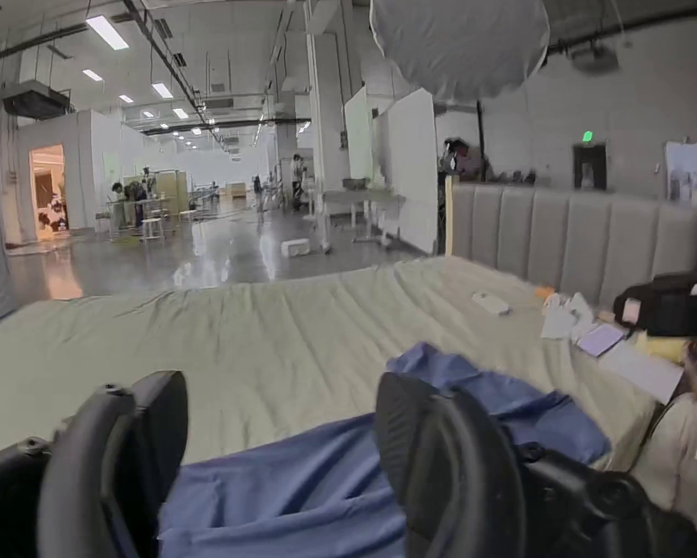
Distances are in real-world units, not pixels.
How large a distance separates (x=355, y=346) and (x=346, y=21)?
7.311m

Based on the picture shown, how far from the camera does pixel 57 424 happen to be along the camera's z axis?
0.373m

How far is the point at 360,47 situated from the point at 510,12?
6402 millimetres

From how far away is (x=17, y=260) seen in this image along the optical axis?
3.381 m

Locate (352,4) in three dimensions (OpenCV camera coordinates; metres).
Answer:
(0.438, -6.127, 5.323)

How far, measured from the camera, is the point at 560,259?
3.080 ft

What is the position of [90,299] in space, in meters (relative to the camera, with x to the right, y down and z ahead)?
(-1.017, 0.118, 0.970)

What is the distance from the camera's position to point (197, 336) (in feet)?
2.534

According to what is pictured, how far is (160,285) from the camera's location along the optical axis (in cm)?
269.4

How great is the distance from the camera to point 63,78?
4087 mm

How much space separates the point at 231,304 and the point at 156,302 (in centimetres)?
29.5

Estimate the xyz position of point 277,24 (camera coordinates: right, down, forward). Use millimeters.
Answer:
(-1419, -6064, 5682)

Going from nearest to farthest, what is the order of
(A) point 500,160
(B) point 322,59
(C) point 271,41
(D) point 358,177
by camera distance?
(D) point 358,177
(B) point 322,59
(C) point 271,41
(A) point 500,160

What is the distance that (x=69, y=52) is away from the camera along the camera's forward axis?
386.6 centimetres

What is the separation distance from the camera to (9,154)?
3.758 meters

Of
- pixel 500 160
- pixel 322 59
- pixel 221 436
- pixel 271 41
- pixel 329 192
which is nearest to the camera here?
pixel 221 436

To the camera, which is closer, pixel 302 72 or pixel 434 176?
pixel 434 176

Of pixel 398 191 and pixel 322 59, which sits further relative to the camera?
pixel 322 59

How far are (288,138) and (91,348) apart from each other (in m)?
7.705

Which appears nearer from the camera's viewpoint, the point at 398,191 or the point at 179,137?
the point at 398,191

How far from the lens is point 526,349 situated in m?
0.697

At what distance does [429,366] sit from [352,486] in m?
0.328

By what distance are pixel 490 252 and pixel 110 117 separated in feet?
27.733
